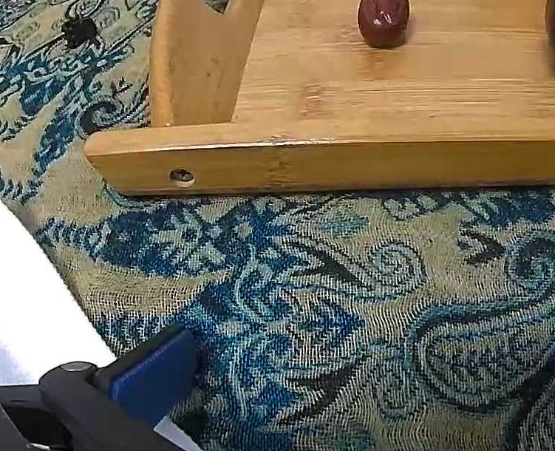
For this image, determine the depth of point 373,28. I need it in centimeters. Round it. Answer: 21 cm.
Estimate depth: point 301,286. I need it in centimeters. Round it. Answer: 17 cm.
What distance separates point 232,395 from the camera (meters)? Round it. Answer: 0.15 m.
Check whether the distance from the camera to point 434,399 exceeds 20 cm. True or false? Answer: False.
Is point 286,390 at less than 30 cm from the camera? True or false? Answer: True.
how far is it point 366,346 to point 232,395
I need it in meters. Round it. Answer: 0.04 m.
